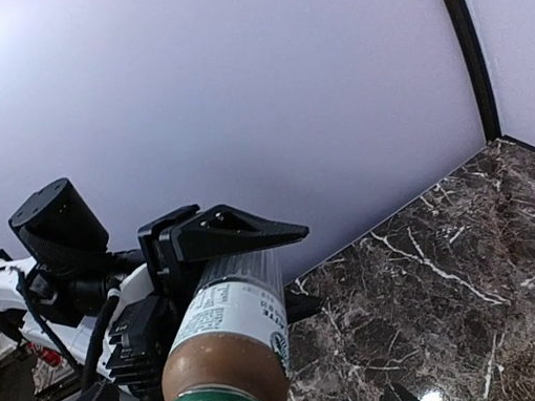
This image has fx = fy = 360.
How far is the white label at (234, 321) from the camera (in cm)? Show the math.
Physical size ≈ 4.8 cm
Endpoints: (185, 313), (287, 330)
Size in pixels = √((287 − 185)² + (330 − 313)²) = 103 px
Depth = focal length × physical size ÷ size in pixels = 360 × 4.8 ÷ 103 = 16.8 cm
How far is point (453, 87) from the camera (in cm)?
59.1
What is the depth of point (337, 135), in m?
0.589
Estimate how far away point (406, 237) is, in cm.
56.6
